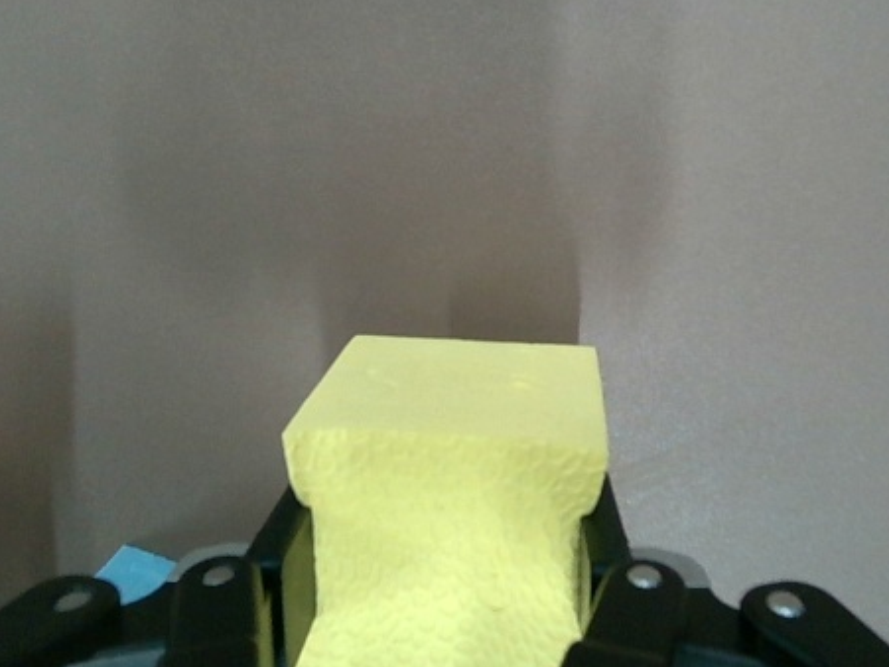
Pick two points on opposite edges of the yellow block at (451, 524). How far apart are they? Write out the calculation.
True span: about 4.7 cm
Edges: (314, 524), (578, 524)
Span in the image = 578 - 314 = 264 px
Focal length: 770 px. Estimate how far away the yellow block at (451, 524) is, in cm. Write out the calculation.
Depth = focal length * true span / span in the image = 770 * 4.7 / 264 = 13.7 cm
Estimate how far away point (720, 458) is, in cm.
21.3
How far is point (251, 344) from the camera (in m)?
0.214
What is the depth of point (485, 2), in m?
0.197
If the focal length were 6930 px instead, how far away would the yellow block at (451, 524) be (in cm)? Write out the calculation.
Depth = focal length * true span / span in the image = 6930 * 4.7 / 264 = 123.4 cm
